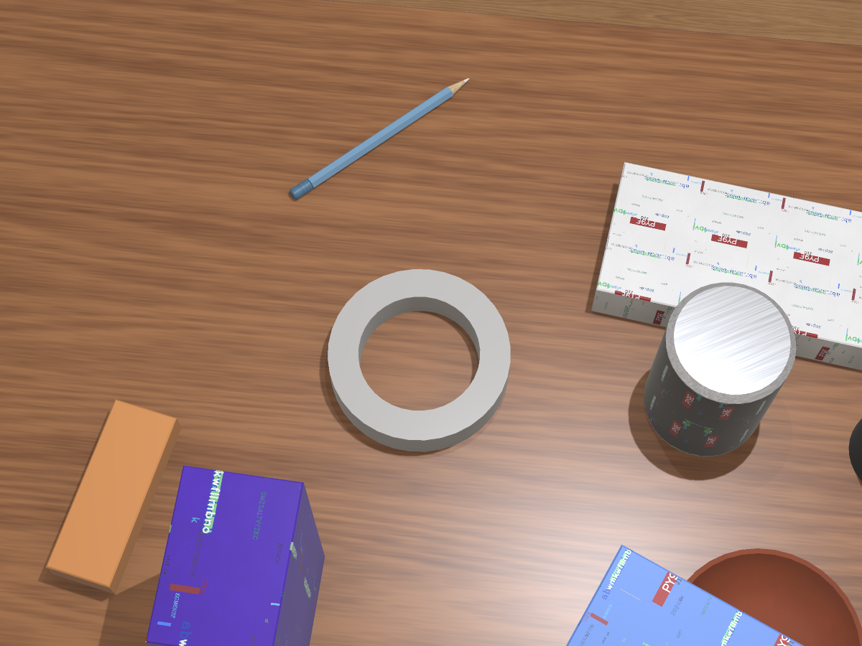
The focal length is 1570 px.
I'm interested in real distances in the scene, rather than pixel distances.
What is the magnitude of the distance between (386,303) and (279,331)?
0.243ft

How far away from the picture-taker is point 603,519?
965mm

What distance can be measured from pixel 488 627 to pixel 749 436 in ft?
0.655

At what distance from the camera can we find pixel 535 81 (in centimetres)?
107.9

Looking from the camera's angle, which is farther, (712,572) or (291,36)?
(291,36)

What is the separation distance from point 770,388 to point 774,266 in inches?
5.15

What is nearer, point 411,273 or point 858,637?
point 858,637

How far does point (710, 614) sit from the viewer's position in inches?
25.05

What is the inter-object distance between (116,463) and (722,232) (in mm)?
404

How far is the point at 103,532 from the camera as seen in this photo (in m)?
0.941

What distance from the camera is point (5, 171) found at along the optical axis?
105.4 centimetres

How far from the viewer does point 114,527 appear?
0.943 metres

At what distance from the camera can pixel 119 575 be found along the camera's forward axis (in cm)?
94.4

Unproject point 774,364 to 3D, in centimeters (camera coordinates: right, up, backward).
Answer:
(19.3, -2.3, -88.5)

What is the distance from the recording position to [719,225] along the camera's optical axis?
3.275 feet

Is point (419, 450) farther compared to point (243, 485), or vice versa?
point (419, 450)

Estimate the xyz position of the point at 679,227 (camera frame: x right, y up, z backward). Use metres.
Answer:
(0.158, 0.060, -0.998)
